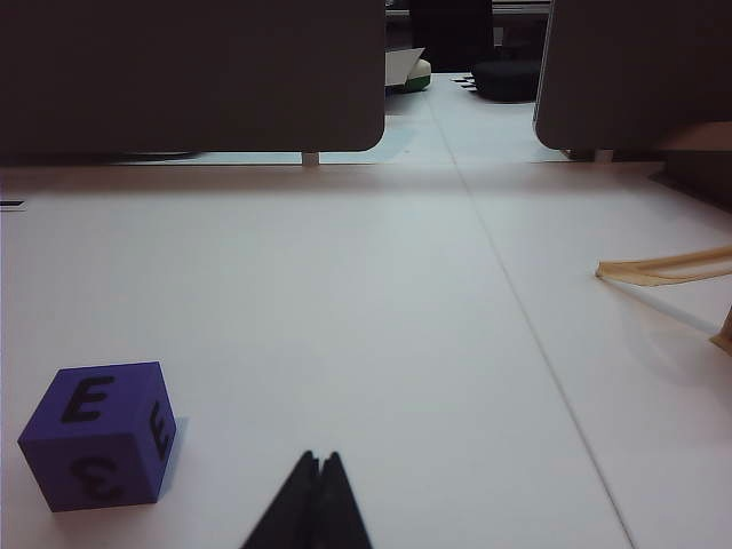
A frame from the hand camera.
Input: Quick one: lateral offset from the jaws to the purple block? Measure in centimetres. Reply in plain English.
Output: From here, 12.0 cm to the left.
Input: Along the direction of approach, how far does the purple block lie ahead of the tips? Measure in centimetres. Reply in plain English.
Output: About 9.9 cm along the axis.
